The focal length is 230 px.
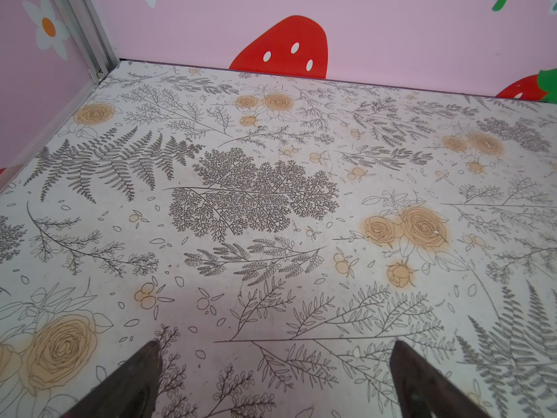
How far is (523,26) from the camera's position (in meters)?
0.322

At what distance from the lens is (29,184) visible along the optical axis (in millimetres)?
213

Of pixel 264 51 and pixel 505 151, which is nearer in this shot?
pixel 505 151

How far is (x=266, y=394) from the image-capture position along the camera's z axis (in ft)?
0.431

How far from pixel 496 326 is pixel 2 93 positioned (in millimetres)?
490

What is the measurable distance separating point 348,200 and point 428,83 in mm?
289

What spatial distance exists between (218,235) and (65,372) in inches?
4.56

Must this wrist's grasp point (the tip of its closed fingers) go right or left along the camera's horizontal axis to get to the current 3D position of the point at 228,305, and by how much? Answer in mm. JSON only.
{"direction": "left", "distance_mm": 34}

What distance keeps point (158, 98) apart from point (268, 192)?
0.206 meters

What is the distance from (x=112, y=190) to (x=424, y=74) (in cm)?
44.0

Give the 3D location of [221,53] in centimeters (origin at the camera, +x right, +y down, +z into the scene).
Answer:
(-8.2, -20.9, 34.4)

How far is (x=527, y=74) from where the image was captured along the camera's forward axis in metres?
0.363

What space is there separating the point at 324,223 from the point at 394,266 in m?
0.063

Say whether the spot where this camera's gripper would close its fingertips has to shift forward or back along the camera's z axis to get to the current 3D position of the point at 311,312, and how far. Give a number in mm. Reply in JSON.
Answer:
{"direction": "forward", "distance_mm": 65}

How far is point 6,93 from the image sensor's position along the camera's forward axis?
256mm

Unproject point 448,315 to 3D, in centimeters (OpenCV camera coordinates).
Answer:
(11.9, 6.9, 16.0)

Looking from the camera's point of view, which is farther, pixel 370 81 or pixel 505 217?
pixel 370 81

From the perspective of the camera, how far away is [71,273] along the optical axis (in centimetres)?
16.7

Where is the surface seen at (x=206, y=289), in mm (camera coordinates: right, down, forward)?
(-51, 54, 164)

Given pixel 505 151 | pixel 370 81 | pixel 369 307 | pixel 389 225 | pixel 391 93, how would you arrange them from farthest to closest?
1. pixel 370 81
2. pixel 391 93
3. pixel 505 151
4. pixel 389 225
5. pixel 369 307

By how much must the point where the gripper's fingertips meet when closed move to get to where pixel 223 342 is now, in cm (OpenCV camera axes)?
(-3.4, 2.5, 5.3)

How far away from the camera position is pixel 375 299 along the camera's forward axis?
0.164 meters

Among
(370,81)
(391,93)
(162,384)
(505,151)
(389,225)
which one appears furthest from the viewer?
(370,81)

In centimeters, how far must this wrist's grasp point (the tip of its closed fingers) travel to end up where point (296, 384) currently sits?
6.1

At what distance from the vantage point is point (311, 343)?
0.147 meters

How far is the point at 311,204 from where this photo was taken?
21.0 cm

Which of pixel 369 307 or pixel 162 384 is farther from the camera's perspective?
pixel 369 307
